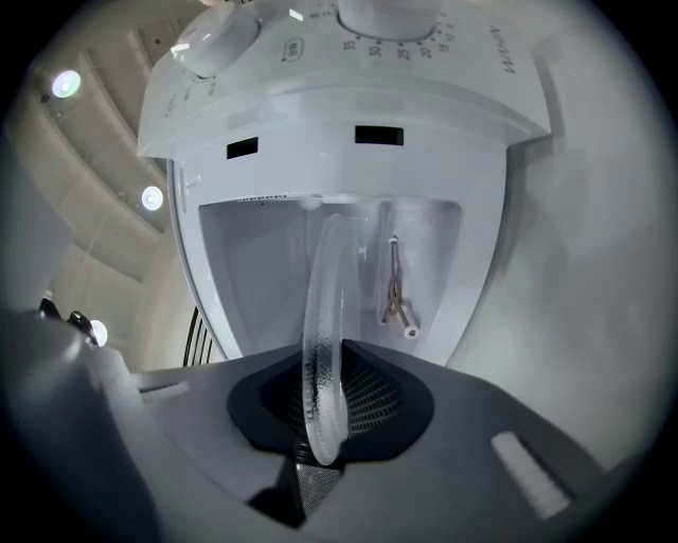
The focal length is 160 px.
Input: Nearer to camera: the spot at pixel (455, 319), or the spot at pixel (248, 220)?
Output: spot at pixel (455, 319)
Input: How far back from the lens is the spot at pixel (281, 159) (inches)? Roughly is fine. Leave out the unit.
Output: 3
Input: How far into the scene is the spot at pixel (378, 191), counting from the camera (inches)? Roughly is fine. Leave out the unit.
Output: 3
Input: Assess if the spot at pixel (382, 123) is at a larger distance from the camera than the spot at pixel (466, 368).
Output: Nope.
